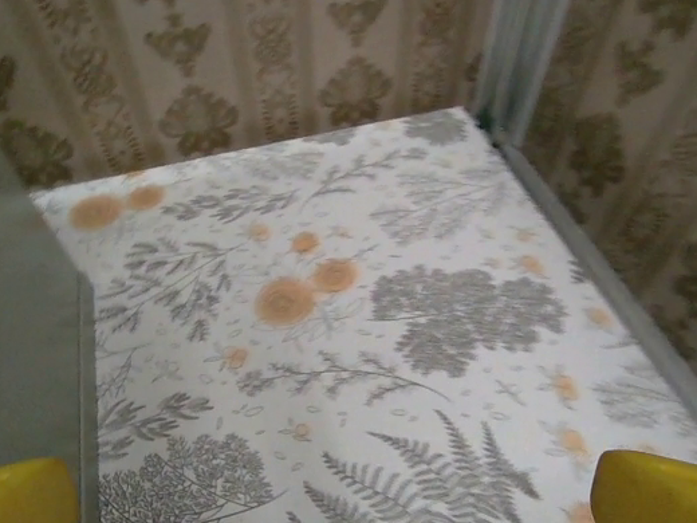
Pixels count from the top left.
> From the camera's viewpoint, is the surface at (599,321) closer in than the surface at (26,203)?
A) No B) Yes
A
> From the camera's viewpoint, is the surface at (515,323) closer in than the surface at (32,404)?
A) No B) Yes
A
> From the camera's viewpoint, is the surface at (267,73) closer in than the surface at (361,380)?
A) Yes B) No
B
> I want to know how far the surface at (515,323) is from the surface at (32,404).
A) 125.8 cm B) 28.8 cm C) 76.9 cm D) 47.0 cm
B
